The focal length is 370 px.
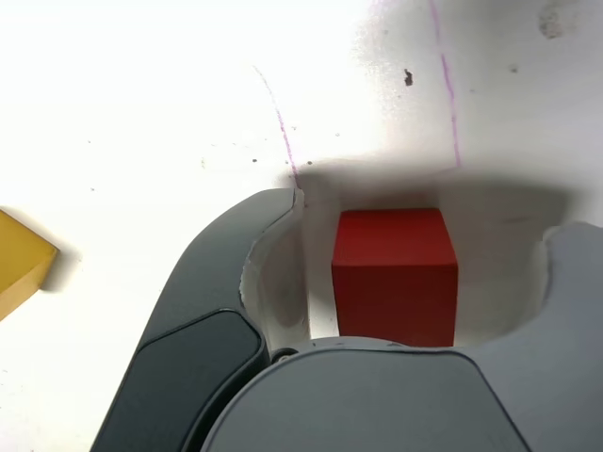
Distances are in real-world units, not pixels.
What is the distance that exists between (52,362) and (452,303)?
26.8 centimetres

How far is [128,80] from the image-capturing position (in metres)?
0.146

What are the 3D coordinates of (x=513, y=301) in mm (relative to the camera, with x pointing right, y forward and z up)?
(96, 164, -34)

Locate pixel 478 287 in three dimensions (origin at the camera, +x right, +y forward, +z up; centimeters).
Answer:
(8.0, 16.3, -2.7)

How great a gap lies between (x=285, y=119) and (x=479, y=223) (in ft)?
0.291

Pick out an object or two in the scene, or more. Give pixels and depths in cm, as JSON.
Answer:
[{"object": "red cube", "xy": [396, 279], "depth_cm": 12.1}]

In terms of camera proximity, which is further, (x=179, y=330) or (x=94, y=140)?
(x=94, y=140)

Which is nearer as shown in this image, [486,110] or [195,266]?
[195,266]

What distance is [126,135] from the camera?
15.8 cm

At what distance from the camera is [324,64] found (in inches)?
5.12

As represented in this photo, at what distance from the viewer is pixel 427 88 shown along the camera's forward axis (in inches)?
5.03

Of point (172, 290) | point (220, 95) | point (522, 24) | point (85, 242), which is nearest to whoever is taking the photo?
point (172, 290)

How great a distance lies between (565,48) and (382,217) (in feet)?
0.263

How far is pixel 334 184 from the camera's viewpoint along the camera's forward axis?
15.2 centimetres

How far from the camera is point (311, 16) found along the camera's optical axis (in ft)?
0.405

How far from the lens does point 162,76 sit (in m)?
0.143

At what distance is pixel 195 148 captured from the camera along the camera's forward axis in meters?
0.155

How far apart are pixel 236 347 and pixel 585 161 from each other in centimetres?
13.8
